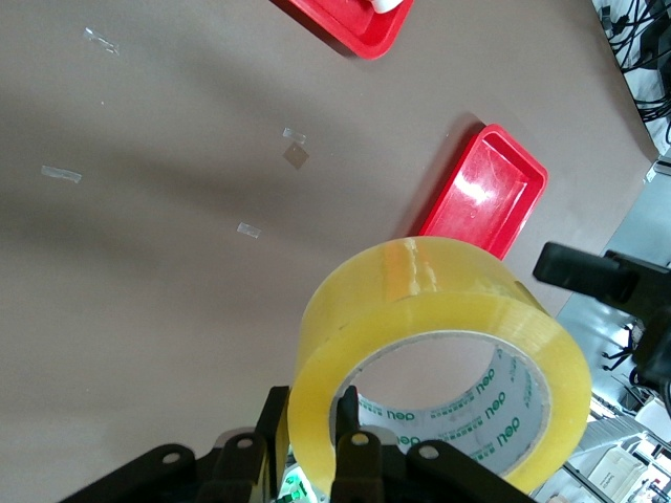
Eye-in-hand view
Measured in 3D, the distance from the surface at column 174, row 427 to the surface at column 203, row 373 is 104 millimetres.
The distance between the lens and the surface at column 174, row 427 is 616 millimetres.
In terms of distance to the camera, between the surface at column 43, row 171 and the surface at column 524, row 127 the larger belongs to the surface at column 524, row 127.
Of the surface at column 124, row 480 and the surface at column 203, row 373, the one with the larger depth is the surface at column 203, row 373.
The surface at column 46, row 40 and the surface at column 124, row 480 are 388 millimetres apart.
Measured from the camera, the closer of the surface at column 190, row 74 and the surface at column 46, row 40 is the surface at column 46, row 40.
